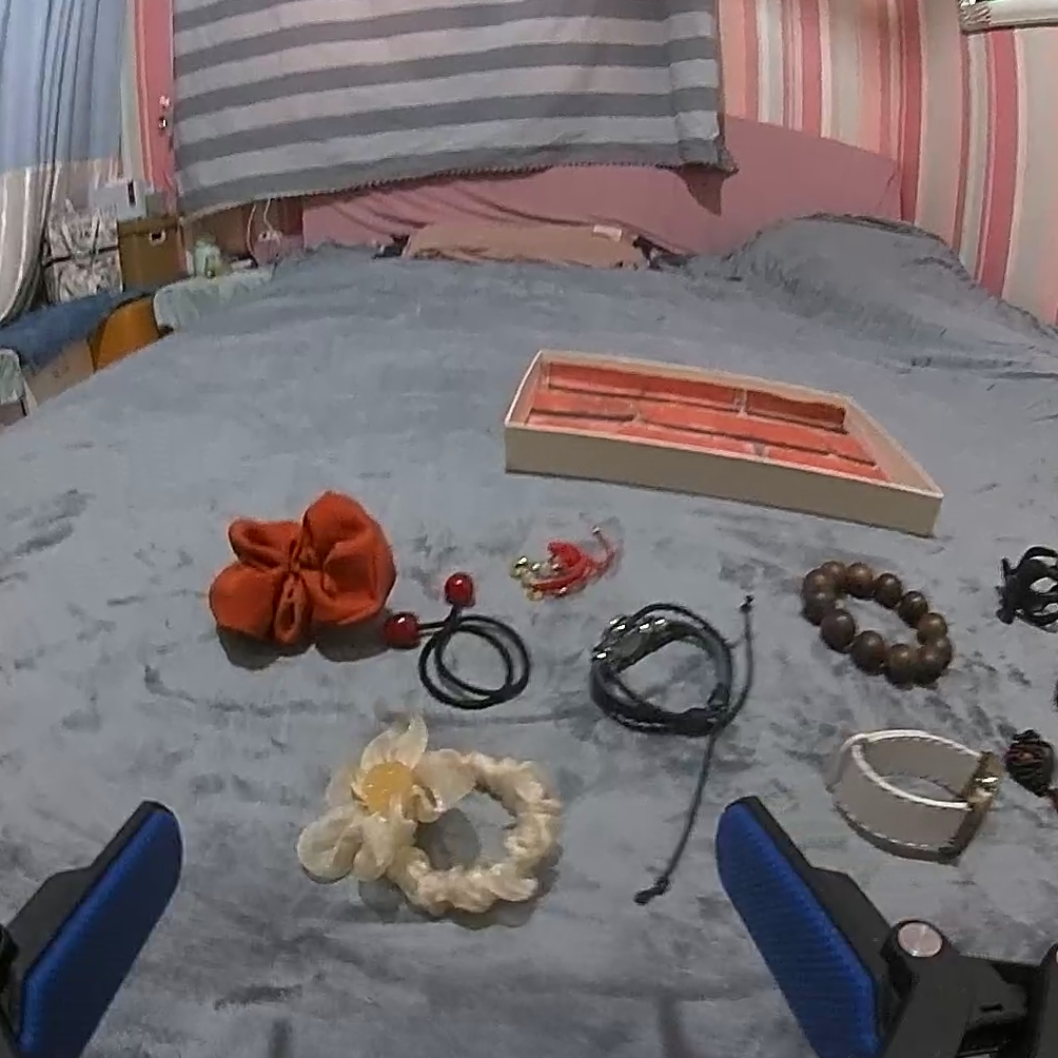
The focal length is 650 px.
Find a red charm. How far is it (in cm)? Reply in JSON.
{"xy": [399, 630], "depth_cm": 28.8}
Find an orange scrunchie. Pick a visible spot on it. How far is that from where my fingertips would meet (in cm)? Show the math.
Where the fingertips would meet: pixel (443, 780), depth ≈ 13.1 cm
Orange scrunchie: pixel (312, 573), depth ≈ 28.4 cm
Ahead = object depth − fingertip depth = 28.4 − 13.1 = 15.3 cm
Right of the fingertips ≈ -5.8 cm
Down from the fingertips ≈ -5.1 cm
Total distance = √(ahead² + right² + down²) = √(15.3² + (-5.8)² + (-5.1)²) = 17.1 cm
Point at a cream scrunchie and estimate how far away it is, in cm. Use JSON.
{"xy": [399, 787], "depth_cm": 20.1}
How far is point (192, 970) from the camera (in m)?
0.17
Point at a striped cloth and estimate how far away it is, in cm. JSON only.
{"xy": [482, 83], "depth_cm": 145.7}
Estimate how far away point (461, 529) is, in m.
0.38
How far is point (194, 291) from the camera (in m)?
1.73
